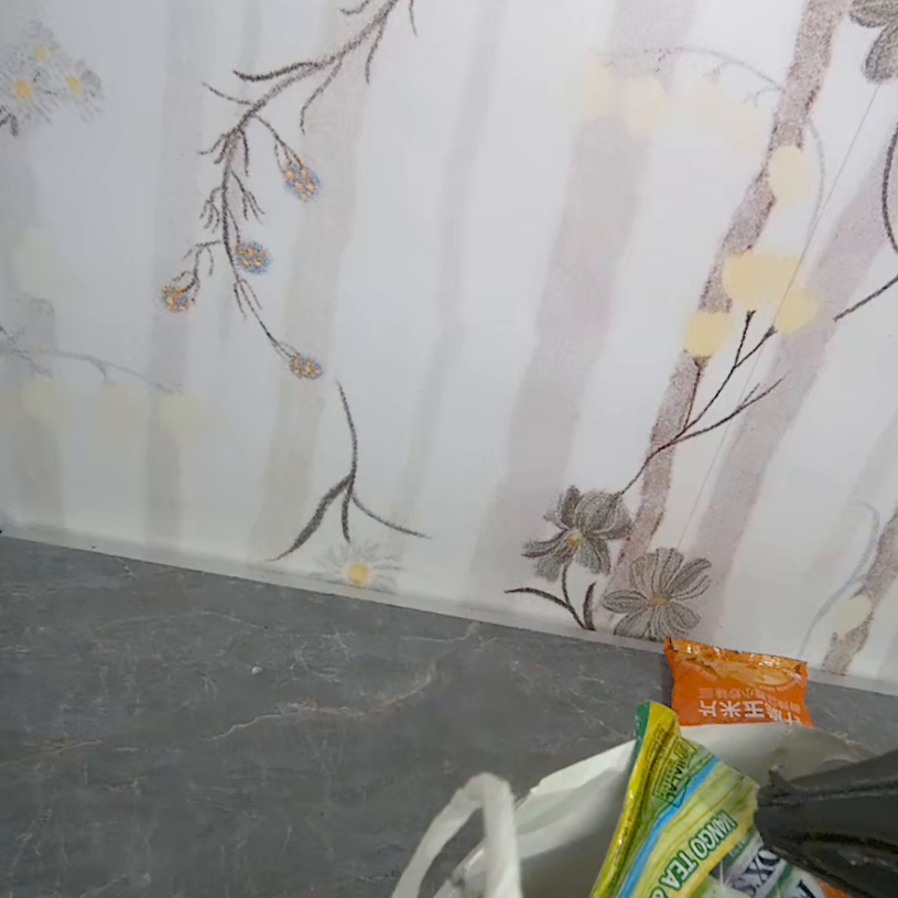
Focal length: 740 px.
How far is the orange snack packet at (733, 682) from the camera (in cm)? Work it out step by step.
Actual size ≈ 12.2 cm
Edges: (673, 682), (808, 682)
Size in the image = 808 − 673 = 135 px
Distance = focal length × actual size / size in the image = 740 × 12.2 / 135 = 66.9 cm
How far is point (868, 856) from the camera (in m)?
0.188
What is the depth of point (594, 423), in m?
0.622
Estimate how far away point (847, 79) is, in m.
0.505
